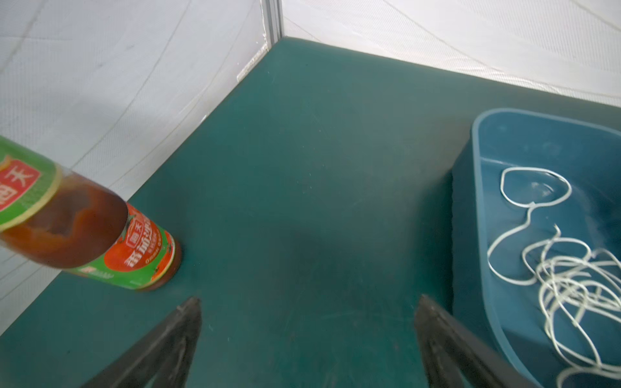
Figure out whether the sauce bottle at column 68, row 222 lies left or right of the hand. left
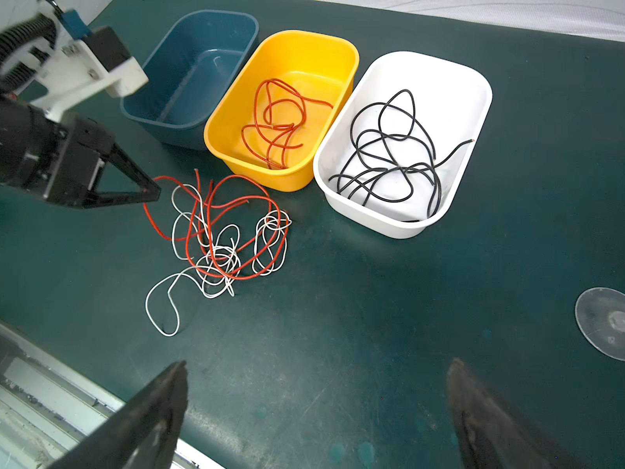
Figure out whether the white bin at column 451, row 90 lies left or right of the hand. right
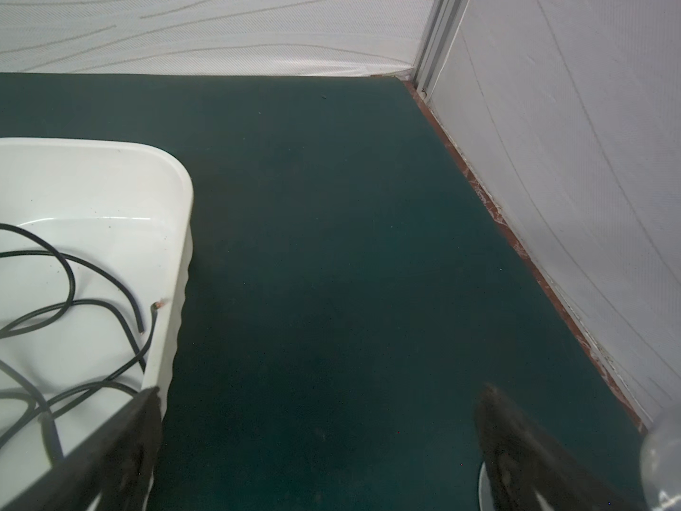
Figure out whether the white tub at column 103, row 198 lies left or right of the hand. left
